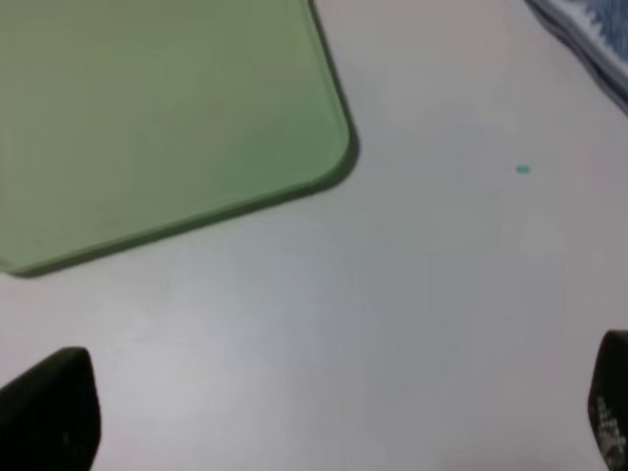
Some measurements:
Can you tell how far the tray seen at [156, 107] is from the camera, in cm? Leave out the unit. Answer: 41.2
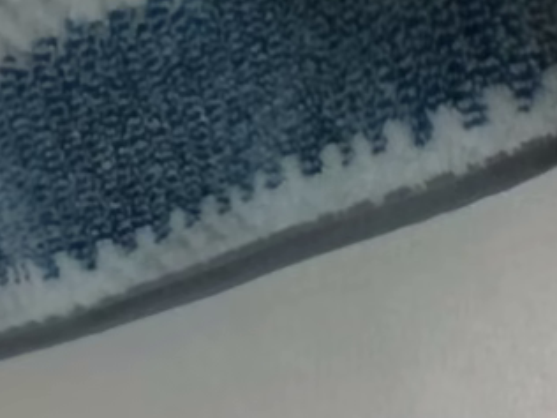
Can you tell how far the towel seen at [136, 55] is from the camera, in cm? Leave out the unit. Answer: 21.4
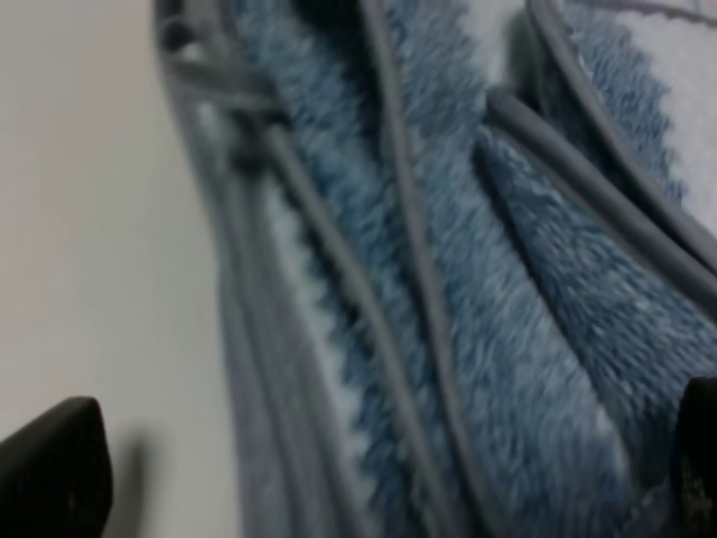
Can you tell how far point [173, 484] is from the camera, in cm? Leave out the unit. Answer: 12.2
